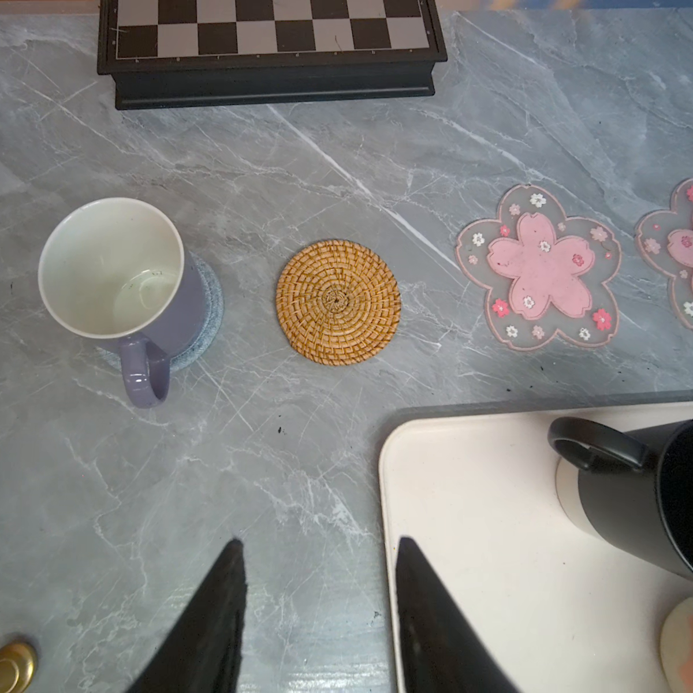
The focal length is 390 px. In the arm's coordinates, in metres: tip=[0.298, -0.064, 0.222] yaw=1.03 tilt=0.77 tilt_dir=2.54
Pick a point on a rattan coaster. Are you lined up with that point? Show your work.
Rattan coaster: pixel (336, 302)
Where the gripper would land if lowered vertically: (301, 500)
Error right in the image ~ 0.030 m
Error up in the image ~ 0.149 m
Image right, in the arm's axes = (cos(yaw), sin(yaw)) = (cos(1.03), sin(1.03)) = (0.515, 0.857)
Image up, in the arm's axes = (-sin(yaw), cos(yaw)) = (-0.857, 0.515)
Move = error right * image right + error up * image up = 0.030 * (0.515, 0.857) + 0.149 * (-0.857, 0.515) = (-0.112, 0.102) m
Target = tip + move = (0.298, -0.064) + (-0.112, 0.102) = (0.186, 0.038) m
Distance to move = sqrt((-0.112)**2 + 0.102**2) = 0.151 m
Lined up (within 0.02 m)? 0.151 >= 0.02, so no
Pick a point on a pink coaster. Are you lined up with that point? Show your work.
Pink coaster: pixel (537, 267)
Where the gripper would land if lowered vertically: (301, 500)
Error right in the image ~ 0.215 m
Error up in the image ~ 0.183 m
Image right, in the arm's axes = (cos(yaw), sin(yaw)) = (cos(1.03), sin(1.03)) = (0.515, 0.857)
Image up, in the arm's axes = (-sin(yaw), cos(yaw)) = (-0.857, 0.515)
Move = error right * image right + error up * image up = 0.215 * (0.515, 0.857) + 0.183 * (-0.857, 0.515) = (-0.046, 0.278) m
Target = tip + move = (0.298, -0.064) + (-0.046, 0.278) = (0.252, 0.214) m
Distance to move = sqrt((-0.046)**2 + 0.278**2) = 0.282 m
Lined up (within 0.02 m)? 0.282 >= 0.02, so no
